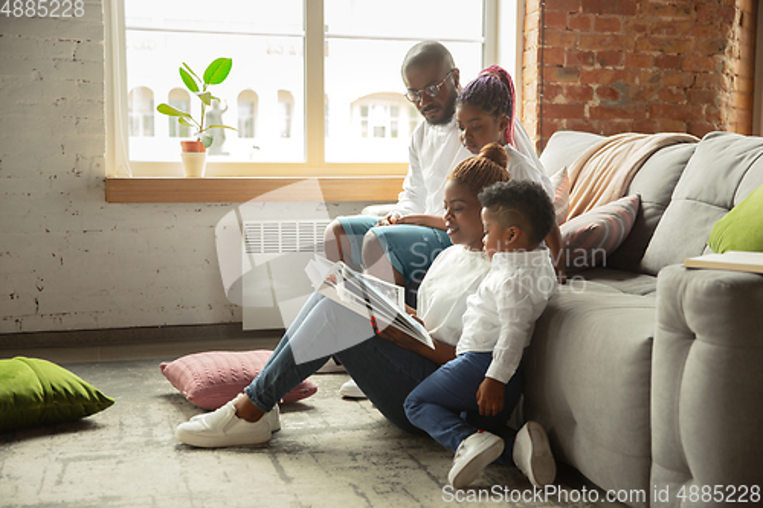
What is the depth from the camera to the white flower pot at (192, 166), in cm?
319.1
